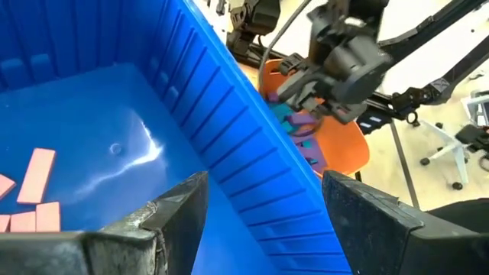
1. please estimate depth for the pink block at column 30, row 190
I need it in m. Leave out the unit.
0.324
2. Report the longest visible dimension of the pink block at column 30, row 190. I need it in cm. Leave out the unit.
7.6
